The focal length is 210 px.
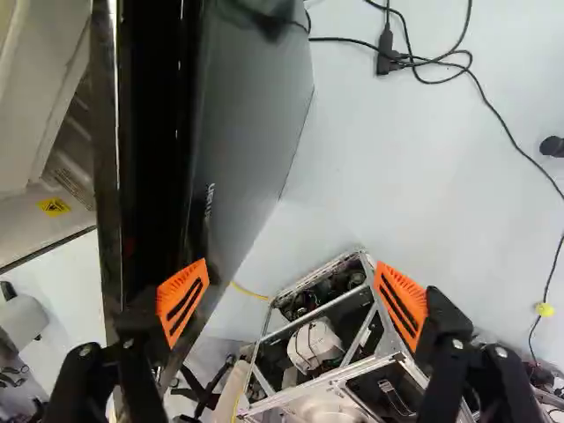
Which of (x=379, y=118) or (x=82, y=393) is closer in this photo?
(x=82, y=393)

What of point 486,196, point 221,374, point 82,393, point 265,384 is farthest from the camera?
point 221,374

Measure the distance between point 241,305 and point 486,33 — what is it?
5.051 feet

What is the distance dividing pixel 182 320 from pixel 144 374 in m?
0.050

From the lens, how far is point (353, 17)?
676 millimetres

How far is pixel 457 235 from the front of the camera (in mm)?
919

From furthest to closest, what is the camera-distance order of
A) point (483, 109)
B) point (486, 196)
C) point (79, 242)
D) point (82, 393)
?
point (79, 242) → point (486, 196) → point (483, 109) → point (82, 393)

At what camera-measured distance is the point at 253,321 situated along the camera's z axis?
49.33 inches

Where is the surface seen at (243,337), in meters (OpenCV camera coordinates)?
(-0.294, 0.729, 1.322)

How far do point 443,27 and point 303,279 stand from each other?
107.9 centimetres

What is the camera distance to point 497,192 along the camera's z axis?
0.836 metres

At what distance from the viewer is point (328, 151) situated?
0.846 metres

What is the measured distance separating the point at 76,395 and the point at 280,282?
1069 mm

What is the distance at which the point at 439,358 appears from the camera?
98 millimetres

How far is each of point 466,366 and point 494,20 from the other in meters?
1.065

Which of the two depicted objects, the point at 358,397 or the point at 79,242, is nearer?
the point at 358,397

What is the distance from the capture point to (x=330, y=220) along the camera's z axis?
0.955m

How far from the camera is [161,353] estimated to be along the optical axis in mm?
118

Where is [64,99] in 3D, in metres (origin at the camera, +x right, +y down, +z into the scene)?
(-0.273, -0.148, 0.243)

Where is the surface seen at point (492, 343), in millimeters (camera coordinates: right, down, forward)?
(1075, 650, 1087)

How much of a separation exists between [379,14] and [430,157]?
0.518 metres

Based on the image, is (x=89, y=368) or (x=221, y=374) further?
(x=221, y=374)

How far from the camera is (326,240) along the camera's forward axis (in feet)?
3.262
